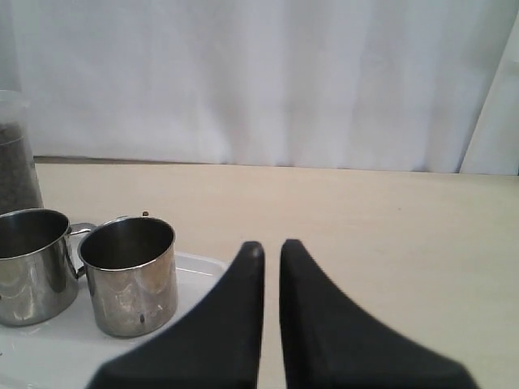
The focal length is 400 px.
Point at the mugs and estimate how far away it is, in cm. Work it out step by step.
Location: (32, 262)
Endpoints: (47, 210), (47, 319)
Size in pixels = 319 - 210 = 109 px
True size ≈ 10.5 cm
Distance = focal length · true size / size in pixels = 400 · 10.5 / 109 = 38.5 cm
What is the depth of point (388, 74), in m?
0.644
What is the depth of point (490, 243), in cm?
52.0
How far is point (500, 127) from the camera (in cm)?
67.6
